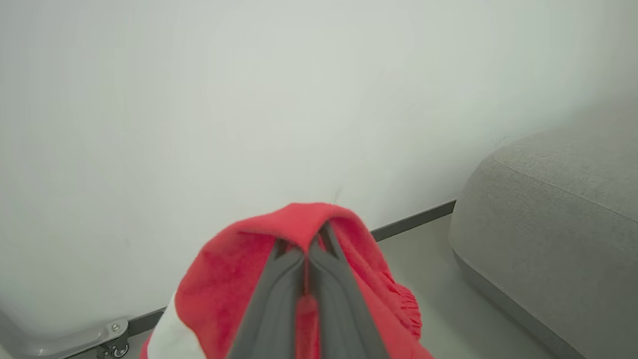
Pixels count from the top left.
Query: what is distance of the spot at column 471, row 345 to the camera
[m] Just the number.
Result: 0.590
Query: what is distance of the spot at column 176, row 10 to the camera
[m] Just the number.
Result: 0.456
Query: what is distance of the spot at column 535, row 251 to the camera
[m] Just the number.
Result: 0.475
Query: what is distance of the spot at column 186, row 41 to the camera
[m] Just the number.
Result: 0.481
